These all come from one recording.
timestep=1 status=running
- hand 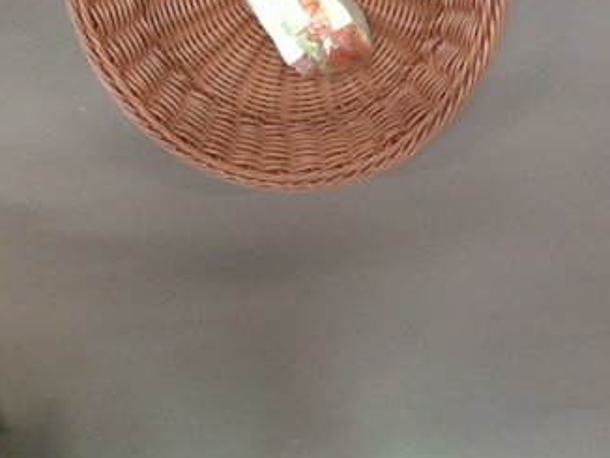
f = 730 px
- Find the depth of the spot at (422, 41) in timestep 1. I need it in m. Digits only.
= 0.531
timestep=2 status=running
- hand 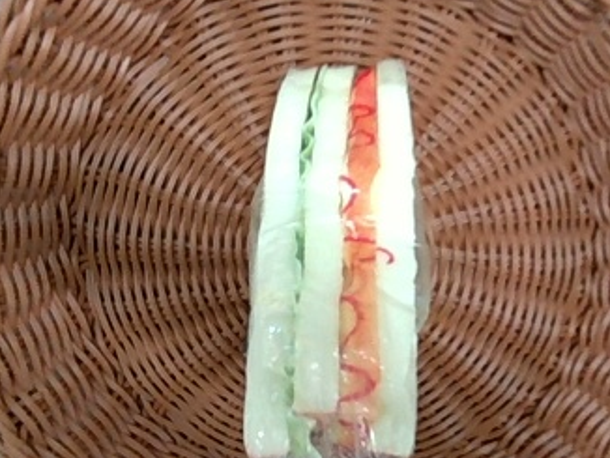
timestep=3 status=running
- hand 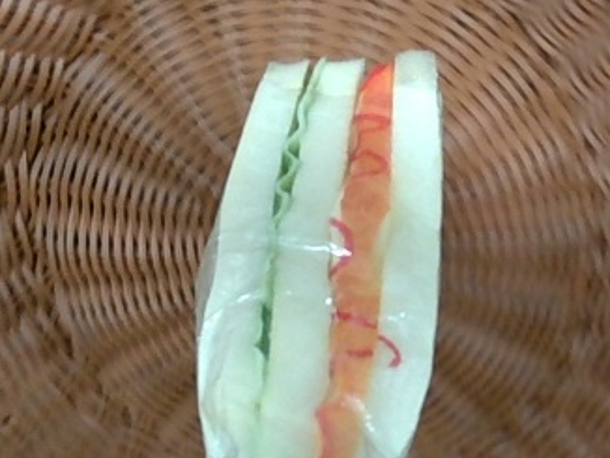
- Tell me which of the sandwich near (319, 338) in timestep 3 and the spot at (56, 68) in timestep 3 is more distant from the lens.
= spot at (56, 68) in timestep 3
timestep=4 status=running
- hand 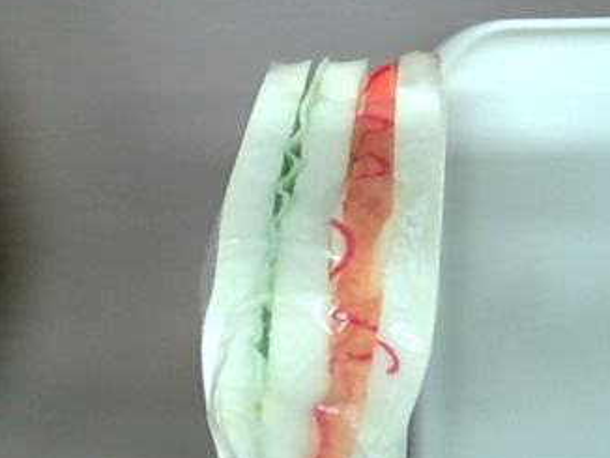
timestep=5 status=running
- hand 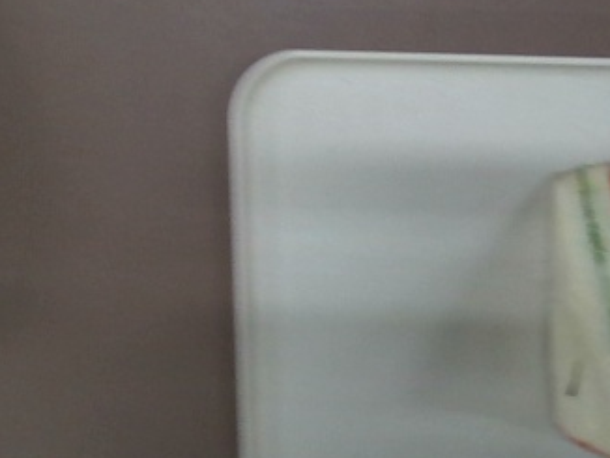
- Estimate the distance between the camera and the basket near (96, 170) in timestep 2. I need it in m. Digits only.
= 0.306
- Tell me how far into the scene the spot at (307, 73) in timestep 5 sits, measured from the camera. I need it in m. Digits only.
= 0.357
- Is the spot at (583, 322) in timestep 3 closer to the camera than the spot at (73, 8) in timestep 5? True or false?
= true
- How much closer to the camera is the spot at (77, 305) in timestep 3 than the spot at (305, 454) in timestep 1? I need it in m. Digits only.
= 0.403
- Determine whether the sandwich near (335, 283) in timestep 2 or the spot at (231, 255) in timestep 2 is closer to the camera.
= sandwich near (335, 283) in timestep 2
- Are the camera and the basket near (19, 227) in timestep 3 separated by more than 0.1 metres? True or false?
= true
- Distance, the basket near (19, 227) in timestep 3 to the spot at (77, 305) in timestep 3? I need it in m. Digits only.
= 0.038
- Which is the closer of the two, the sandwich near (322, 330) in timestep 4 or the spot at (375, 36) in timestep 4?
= sandwich near (322, 330) in timestep 4
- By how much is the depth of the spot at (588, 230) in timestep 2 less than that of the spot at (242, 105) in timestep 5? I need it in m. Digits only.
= 0.067
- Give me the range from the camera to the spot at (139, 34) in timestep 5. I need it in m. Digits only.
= 0.364
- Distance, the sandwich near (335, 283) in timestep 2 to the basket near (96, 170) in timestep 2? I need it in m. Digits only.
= 0.136
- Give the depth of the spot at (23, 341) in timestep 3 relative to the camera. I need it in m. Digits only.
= 0.292
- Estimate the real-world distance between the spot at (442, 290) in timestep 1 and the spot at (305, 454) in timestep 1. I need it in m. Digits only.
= 0.219
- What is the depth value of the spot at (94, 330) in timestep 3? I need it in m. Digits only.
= 0.298
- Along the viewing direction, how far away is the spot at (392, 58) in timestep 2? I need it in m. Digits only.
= 0.292
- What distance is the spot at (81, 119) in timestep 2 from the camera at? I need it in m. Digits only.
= 0.296
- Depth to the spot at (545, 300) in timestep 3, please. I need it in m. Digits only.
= 0.267
